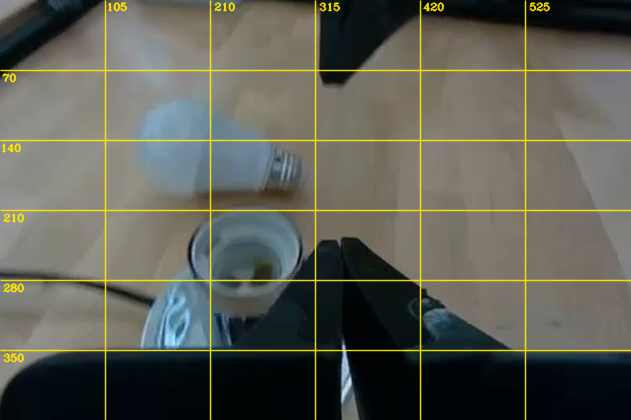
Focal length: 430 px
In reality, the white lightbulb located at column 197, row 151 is 1.9 in wide.
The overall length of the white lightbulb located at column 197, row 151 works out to 3.1 in.
